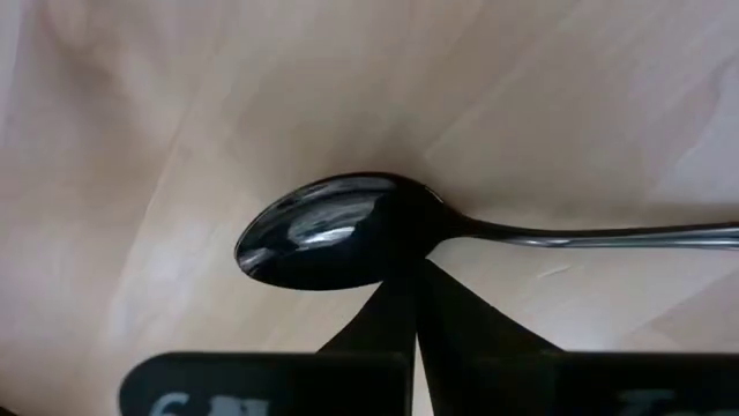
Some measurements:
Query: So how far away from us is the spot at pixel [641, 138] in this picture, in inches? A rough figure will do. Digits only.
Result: 4
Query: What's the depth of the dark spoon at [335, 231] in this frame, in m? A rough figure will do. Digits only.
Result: 0.10
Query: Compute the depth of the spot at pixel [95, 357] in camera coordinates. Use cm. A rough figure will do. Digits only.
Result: 15
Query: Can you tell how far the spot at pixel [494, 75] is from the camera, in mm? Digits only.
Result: 86
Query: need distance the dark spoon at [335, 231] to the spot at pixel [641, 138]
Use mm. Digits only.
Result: 79
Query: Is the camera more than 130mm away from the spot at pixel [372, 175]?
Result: no
